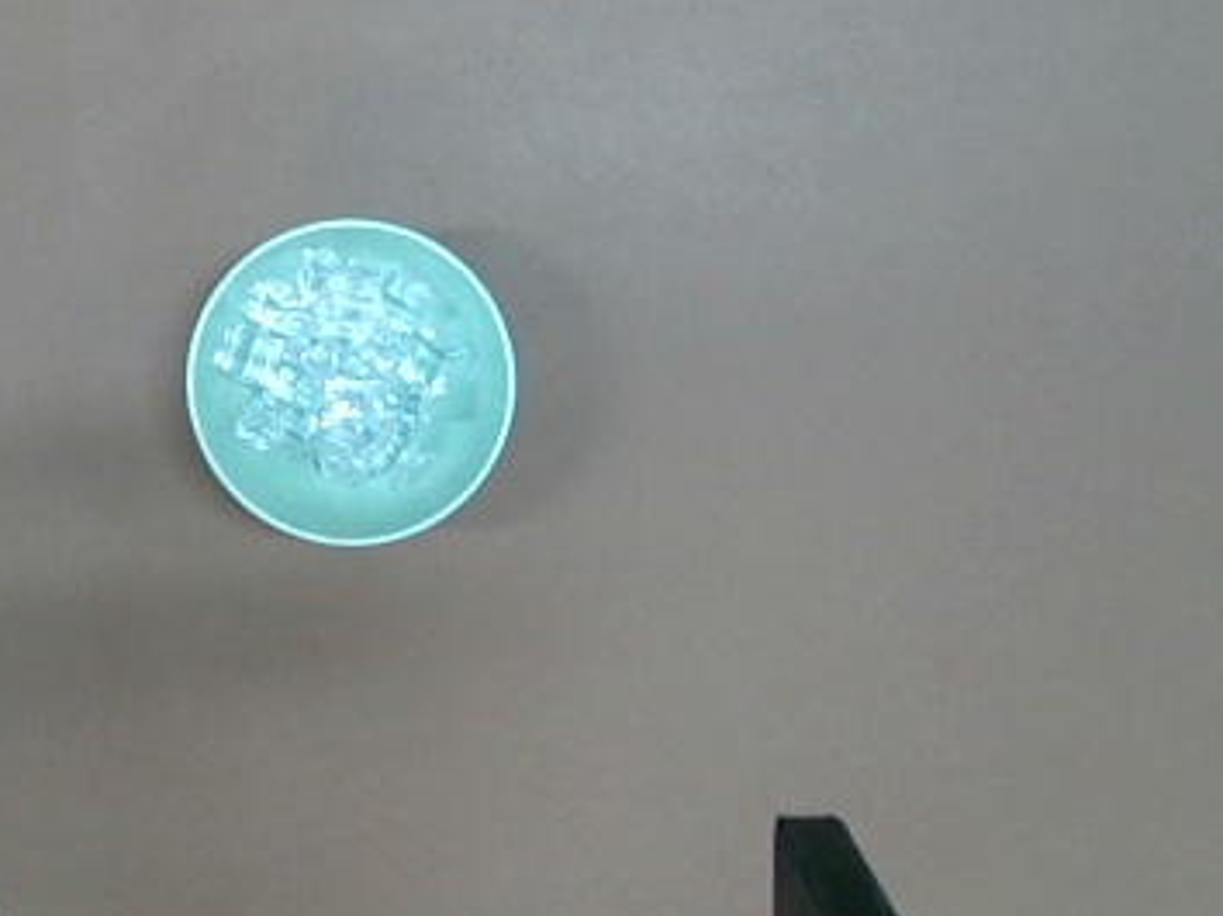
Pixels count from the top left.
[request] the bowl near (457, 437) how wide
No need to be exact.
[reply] 5 inches
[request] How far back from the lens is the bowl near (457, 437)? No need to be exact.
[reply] 23 inches
